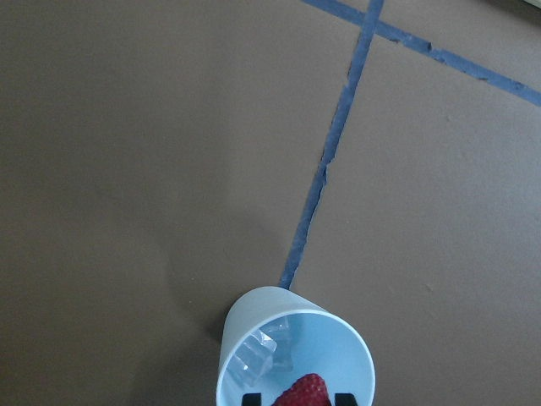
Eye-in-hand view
distance camera pixel <387, 137> Answer: 27.8 cm.
depth from camera for pixel <322, 108> Answer: 26.7 cm.
How far apart, point to point, are pixel <45, 139> and pixel <340, 189>? Answer: 18.9 cm.
Quick one: pixel <480, 98> or pixel <45, 139>, which is farther out from the camera? Answer: Pixel <480, 98>.
Distance of pixel <340, 189> from the lens? Answer: 27.3 cm.
What is the distance between the camera and pixel <176, 296>? Answer: 25.4 cm.
Pixel <176, 296> is how far from pixel <387, 137>? Answer: 18.1 cm.
What's the distance from my viewpoint to pixel <198, 155>? Answer: 25.2 cm.
